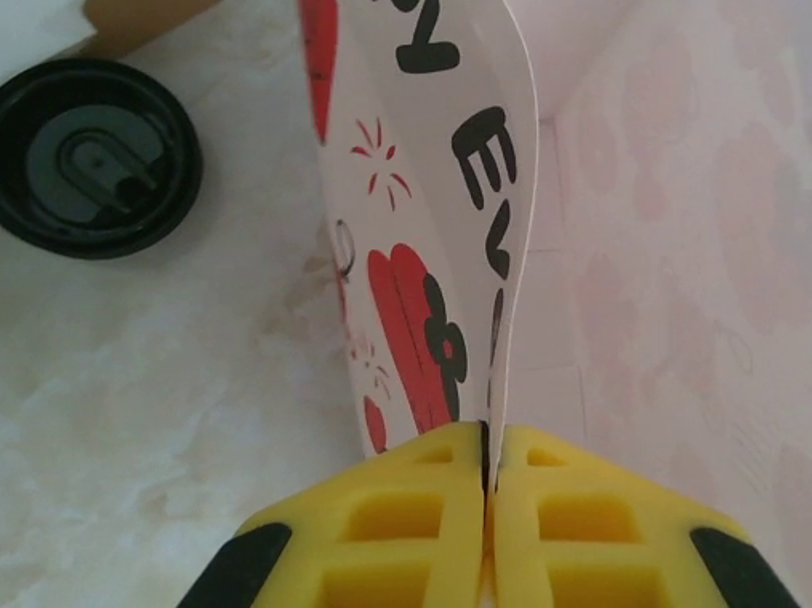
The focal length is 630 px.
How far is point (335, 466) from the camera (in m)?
0.31
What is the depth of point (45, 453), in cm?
28.6
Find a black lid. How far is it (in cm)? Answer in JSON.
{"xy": [92, 152], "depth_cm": 29.1}
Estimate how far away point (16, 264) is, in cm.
29.5
